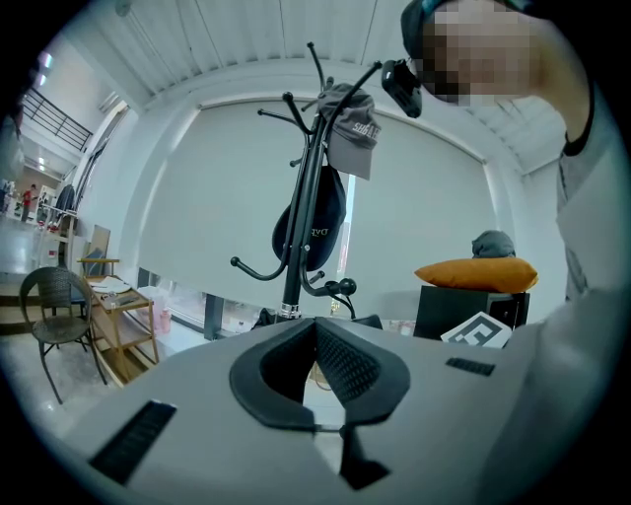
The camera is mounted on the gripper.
Q1. Camera distance of the cap at pixel column 352, row 122?
A1. 0.269 metres

Q2. How far away from the viewer does the surface at column 233, row 289 sit?
A2. 0.867 metres

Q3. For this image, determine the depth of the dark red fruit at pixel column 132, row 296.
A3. Not in frame

